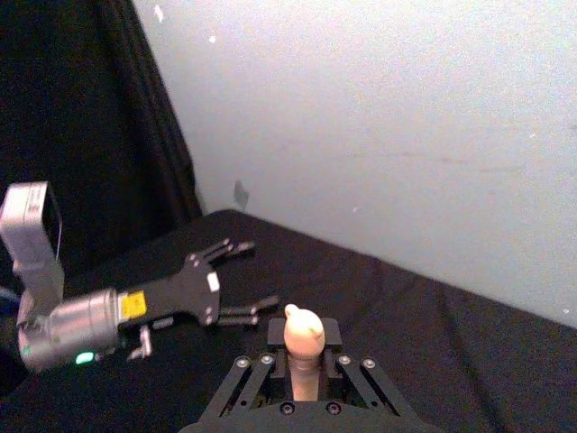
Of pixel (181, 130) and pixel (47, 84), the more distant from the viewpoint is pixel (181, 130).
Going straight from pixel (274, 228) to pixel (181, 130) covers 38.4cm.
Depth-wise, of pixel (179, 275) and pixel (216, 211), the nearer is pixel (179, 275).
